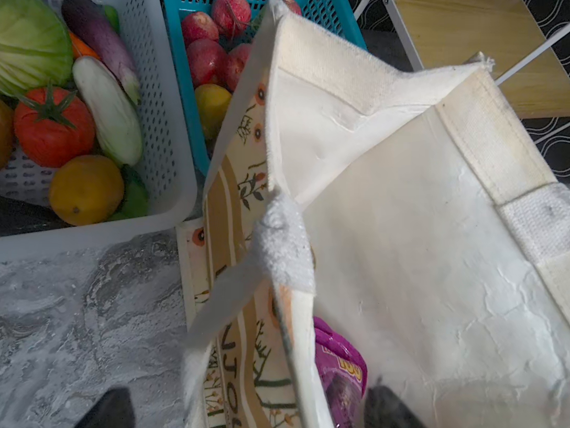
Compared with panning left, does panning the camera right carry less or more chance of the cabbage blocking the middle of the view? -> less
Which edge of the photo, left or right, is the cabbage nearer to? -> left
